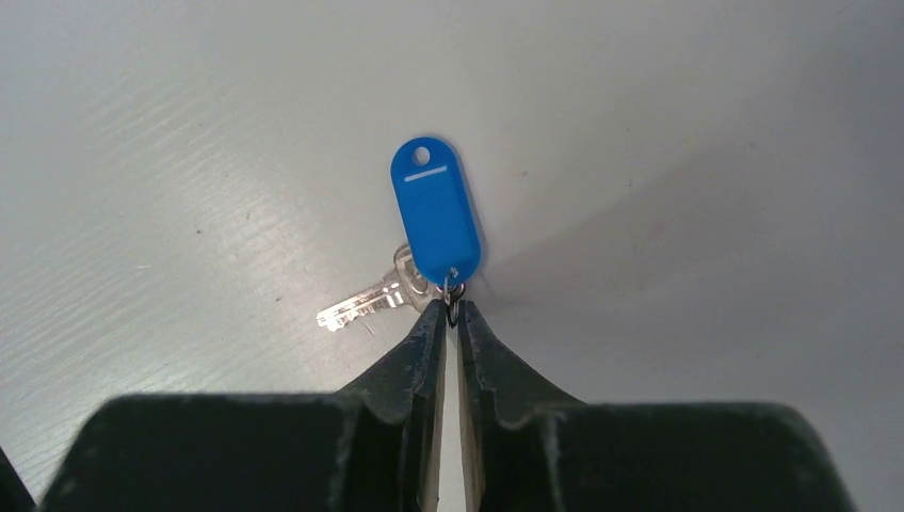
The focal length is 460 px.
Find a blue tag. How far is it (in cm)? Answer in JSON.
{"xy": [431, 192], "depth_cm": 14.9}
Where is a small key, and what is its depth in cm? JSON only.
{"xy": [403, 288], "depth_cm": 15.6}
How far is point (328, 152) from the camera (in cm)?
15.5
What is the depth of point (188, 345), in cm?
16.8
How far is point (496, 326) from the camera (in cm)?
15.4
